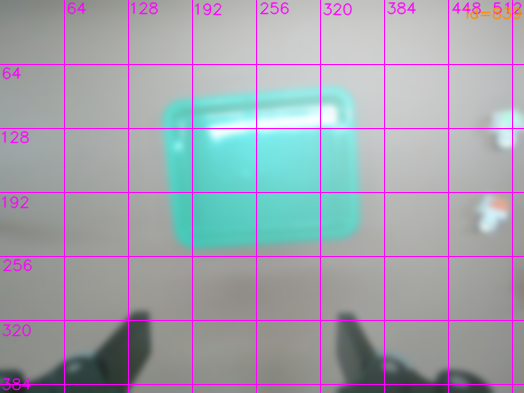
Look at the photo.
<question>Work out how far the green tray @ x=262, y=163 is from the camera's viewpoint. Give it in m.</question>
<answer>0.580 m</answer>
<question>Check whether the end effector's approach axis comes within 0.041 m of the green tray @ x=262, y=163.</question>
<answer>no</answer>
